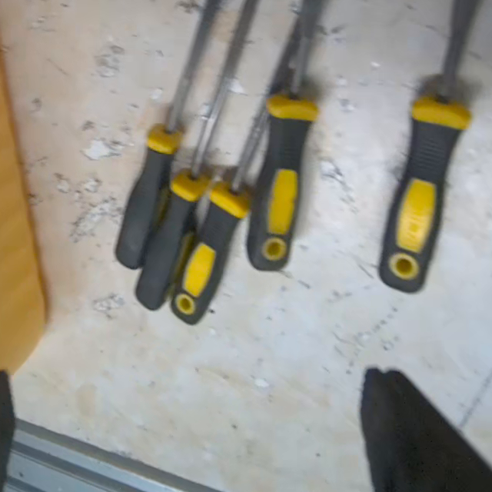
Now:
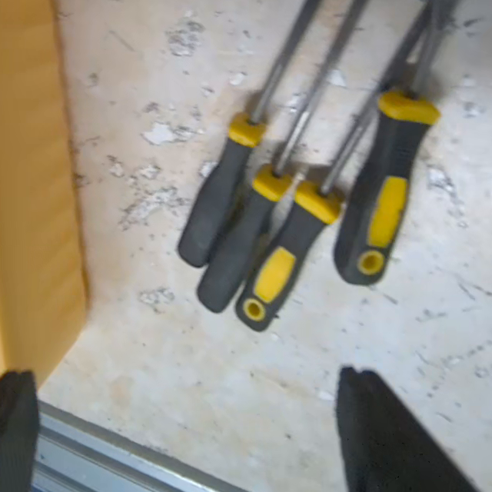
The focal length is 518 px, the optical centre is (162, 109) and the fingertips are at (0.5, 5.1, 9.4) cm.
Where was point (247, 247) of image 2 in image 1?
[173, 245]
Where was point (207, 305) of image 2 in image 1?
[145, 304]
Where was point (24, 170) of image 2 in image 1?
out of view
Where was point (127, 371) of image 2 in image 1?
[89, 379]
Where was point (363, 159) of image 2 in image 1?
[263, 156]
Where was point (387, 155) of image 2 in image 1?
[278, 150]
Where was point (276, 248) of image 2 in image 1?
[198, 244]
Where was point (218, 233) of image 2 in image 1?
[148, 235]
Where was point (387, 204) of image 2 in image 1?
[282, 194]
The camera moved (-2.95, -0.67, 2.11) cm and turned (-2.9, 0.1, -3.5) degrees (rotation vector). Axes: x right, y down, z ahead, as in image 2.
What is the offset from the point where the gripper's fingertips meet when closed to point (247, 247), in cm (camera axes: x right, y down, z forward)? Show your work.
Match in image 1: (173, 245)
Lens distortion: small
Without the rotation = (173, 245) rotated by (2.9, -0.1, 3.5) degrees = (165, 218)
Shift in x = 165 - 247 = -82 px
Pixels from centre = 165 - 162 = 3 px
Depth = (focal length × move right - pixels from centre × move ahead) / shift = (518 × (-2.95) - 3 × 2.11) / (-82) = (-1528.1 - 6.33) / (-82) = -1534.43 / (-82) = 18.7 cm
Right of the camera ≈ 3.1 cm
Down from the camera ≈ 4.7 cm
From the fingertips = (right, down, depth) - fingertips = (3.1, 4.7, 18.7) - (0.5, 5.1, 9.4) = (2.6, -0.4, 9.3) cm
Between the fingers? no
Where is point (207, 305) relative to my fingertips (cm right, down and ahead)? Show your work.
Match in image 1: (145, 304)
Lens distortion: small
Without the rotation = (145, 304) rotated by (2.9, -0.1, 3.5) degrees = (134, 273)
Shift in x = 134 - 207 = -73 px
Pixels from centre = 134 - 162 = -28 px
Depth = (focal length × move right - pixels from centre × move ahead) / shift = (518 × (-2.95) - (-28) × 2.11) / (-73) = (-1528.1 - (-59.08)) / (-73) = -1469.02 / (-73) = 20.1 cm
Right of the camera ≈ 1.7 cm
Down from the camera ≈ 7.1 cm
From the fingertips = (right, down, depth) - fingertips = (1.7, 7.1, 20.1) - (0.5, 5.1, 9.4) = (1.2, 2.0, 10.7) cm
Between the fingers? no
